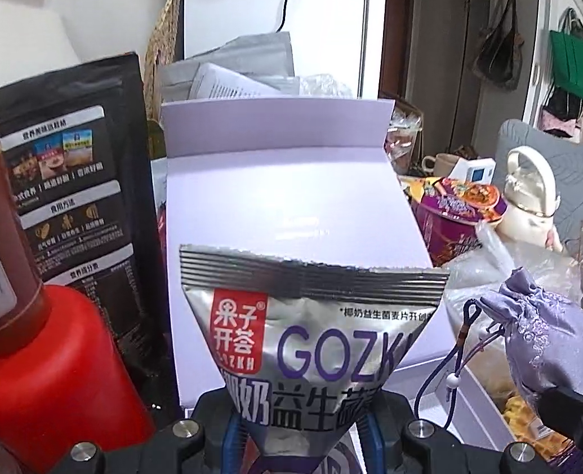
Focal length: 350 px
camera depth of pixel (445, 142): 2.885 meters
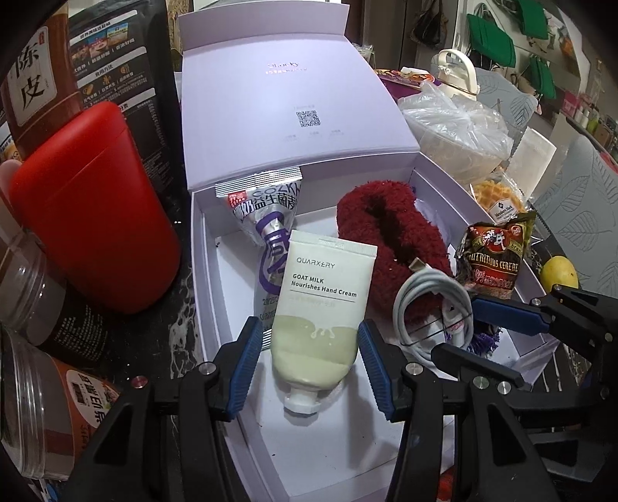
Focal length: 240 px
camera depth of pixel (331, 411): 0.126 meters
